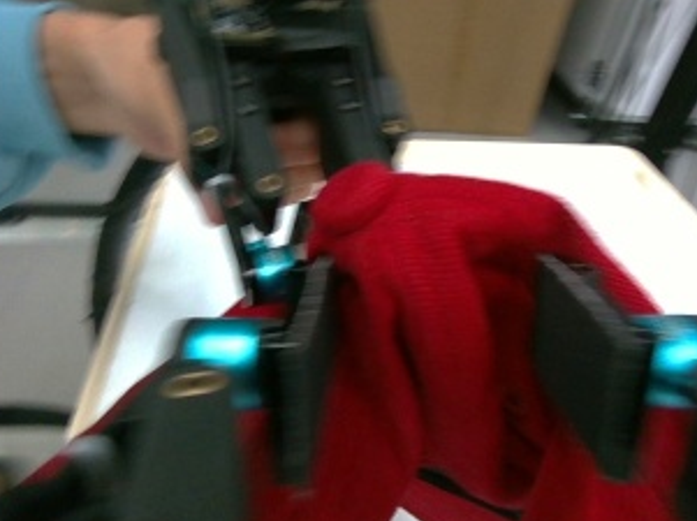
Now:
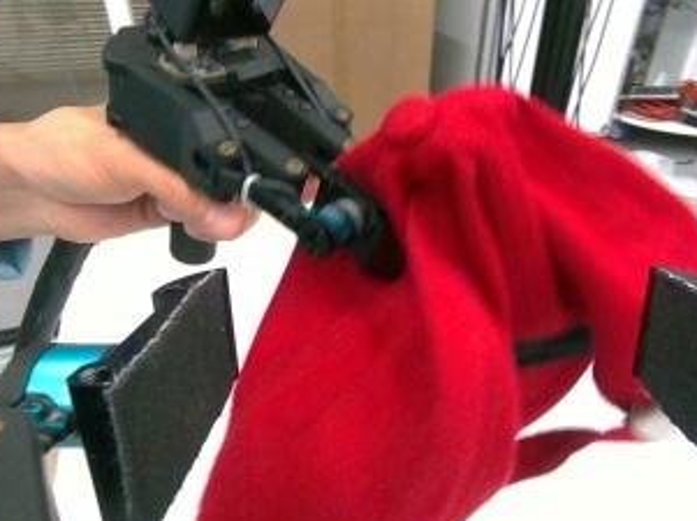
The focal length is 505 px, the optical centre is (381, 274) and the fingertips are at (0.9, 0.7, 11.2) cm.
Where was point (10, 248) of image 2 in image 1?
[98, 143]
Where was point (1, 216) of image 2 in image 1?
[84, 108]
